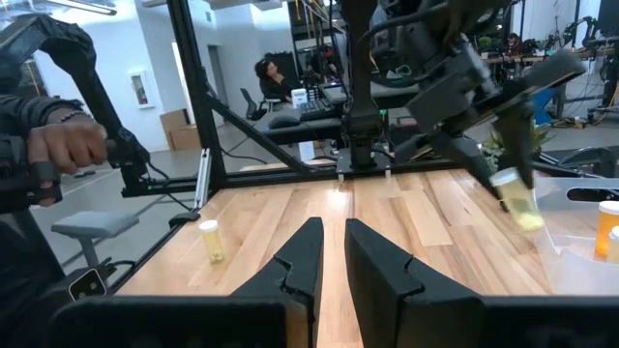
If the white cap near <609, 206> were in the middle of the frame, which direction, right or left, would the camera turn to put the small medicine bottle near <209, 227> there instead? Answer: left
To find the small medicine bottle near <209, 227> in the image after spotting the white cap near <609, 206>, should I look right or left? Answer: left
